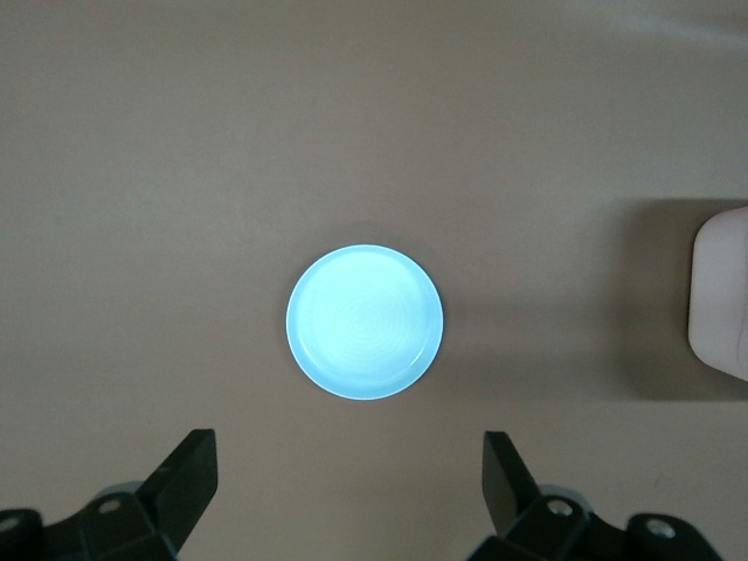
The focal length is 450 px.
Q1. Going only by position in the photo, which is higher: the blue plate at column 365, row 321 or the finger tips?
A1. The blue plate at column 365, row 321 is higher in the photo.

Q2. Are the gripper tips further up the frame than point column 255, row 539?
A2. Yes.

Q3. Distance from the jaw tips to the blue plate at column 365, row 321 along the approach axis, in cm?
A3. Close to 38.6 cm.

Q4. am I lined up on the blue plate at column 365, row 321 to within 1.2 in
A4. Yes.

